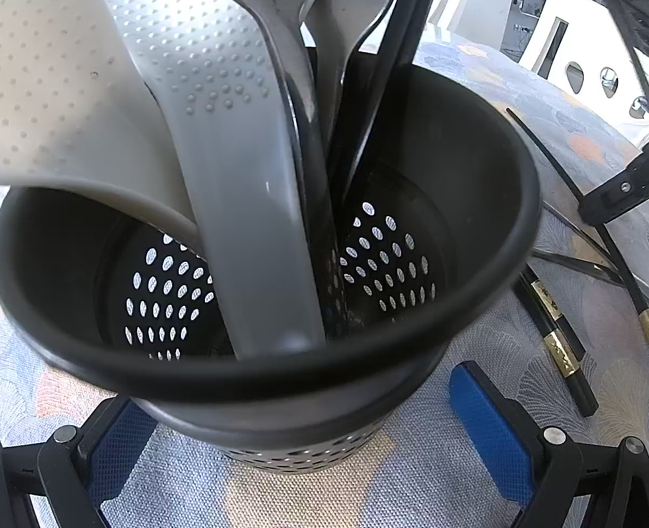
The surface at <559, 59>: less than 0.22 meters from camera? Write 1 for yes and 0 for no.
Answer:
0
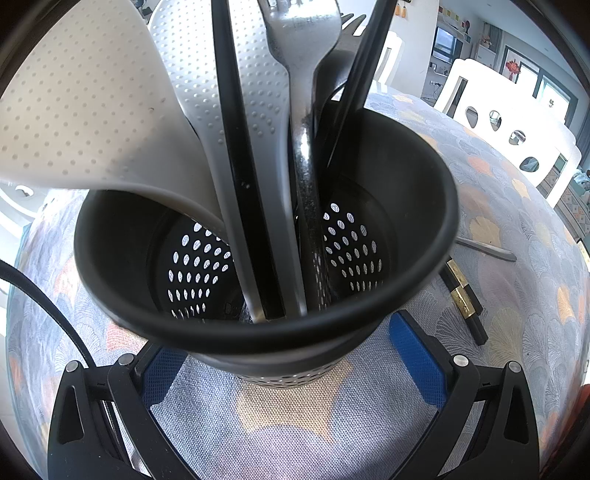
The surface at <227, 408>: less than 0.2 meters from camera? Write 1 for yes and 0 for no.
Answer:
1
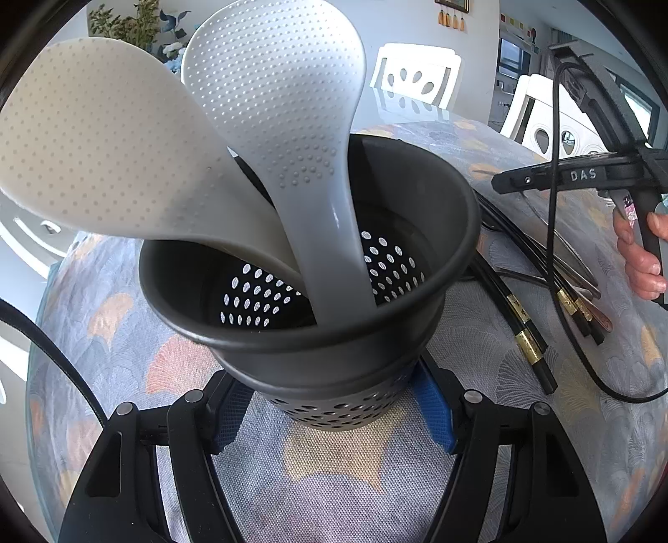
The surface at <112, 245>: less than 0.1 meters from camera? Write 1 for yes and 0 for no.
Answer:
0
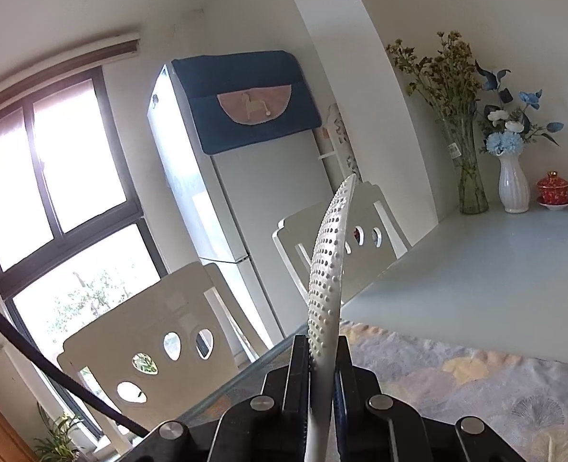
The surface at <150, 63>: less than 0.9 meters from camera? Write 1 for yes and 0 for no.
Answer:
0
